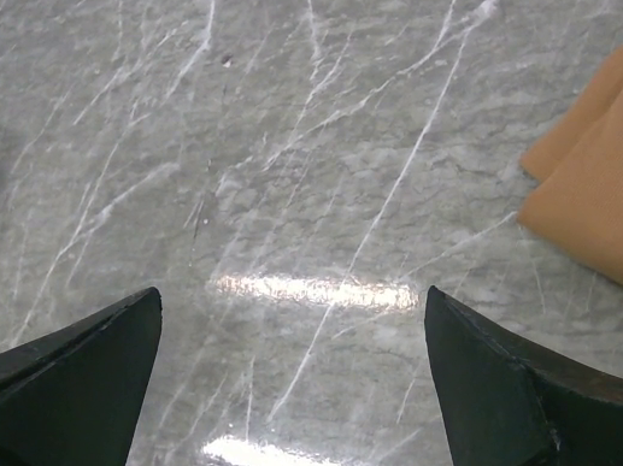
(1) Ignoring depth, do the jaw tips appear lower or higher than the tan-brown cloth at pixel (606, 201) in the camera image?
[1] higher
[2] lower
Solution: [2]
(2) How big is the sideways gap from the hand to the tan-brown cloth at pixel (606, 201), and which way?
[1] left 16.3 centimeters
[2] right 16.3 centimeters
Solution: [2]
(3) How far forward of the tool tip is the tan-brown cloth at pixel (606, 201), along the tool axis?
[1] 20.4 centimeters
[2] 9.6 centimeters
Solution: [2]
